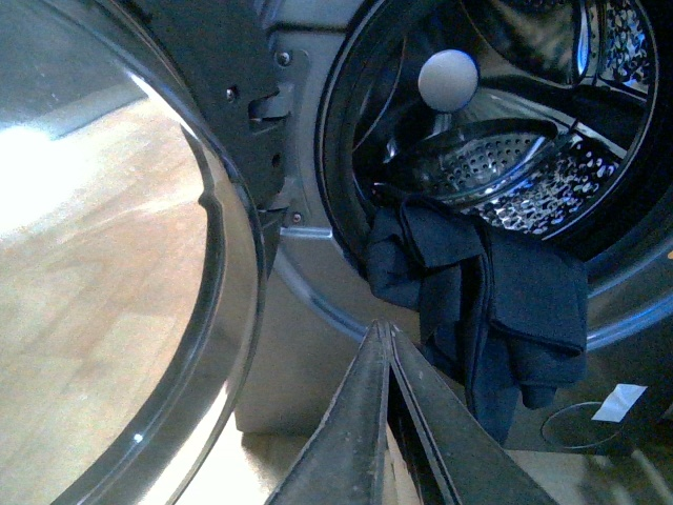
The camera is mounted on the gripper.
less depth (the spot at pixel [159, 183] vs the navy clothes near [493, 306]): The spot at pixel [159, 183]
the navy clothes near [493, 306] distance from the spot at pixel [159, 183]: 32 cm
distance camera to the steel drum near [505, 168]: 85 cm
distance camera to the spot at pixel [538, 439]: 61 cm
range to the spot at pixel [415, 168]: 84 cm
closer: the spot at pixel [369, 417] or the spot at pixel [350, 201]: The spot at pixel [369, 417]
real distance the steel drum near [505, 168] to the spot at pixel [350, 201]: 55 cm
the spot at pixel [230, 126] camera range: 28 cm
